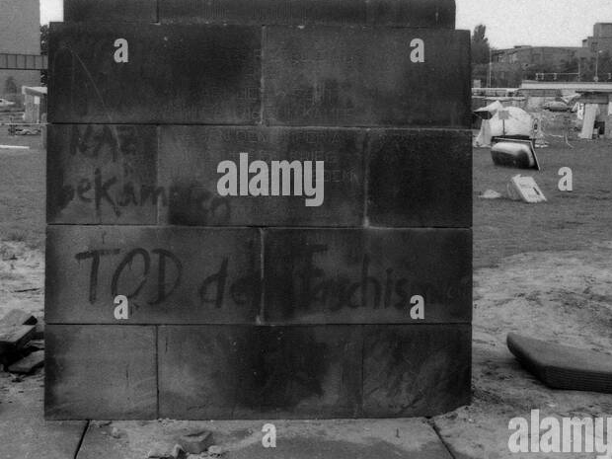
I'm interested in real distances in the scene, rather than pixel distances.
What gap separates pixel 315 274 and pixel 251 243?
1.38ft

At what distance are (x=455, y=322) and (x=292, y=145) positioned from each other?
1.43 m

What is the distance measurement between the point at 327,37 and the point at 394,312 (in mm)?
1657

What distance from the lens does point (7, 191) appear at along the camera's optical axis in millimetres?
18186

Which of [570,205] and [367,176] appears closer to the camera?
[367,176]

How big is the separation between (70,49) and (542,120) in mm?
38137

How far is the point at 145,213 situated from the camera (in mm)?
5092

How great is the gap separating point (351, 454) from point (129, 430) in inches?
50.5

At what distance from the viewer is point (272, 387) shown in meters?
5.24

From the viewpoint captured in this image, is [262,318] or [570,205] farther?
[570,205]

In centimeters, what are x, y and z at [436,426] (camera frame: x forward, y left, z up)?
(523, -76, -115)

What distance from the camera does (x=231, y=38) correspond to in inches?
201

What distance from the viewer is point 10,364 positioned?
613cm

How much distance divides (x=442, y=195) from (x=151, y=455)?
2.22 meters

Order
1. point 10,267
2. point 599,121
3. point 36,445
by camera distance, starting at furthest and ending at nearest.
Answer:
point 599,121 → point 10,267 → point 36,445

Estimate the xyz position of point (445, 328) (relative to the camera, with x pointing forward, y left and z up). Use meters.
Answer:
(5.36, -0.83, -0.59)

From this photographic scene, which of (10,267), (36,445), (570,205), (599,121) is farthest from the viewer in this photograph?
(599,121)

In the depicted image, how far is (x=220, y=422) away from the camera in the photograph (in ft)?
17.1

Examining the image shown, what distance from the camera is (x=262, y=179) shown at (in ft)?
16.8

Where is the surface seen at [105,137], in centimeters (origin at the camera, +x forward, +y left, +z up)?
(505, 115, 53)

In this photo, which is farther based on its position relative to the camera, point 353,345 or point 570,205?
point 570,205

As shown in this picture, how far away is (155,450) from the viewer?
15.7ft

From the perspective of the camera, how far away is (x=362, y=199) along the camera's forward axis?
523cm
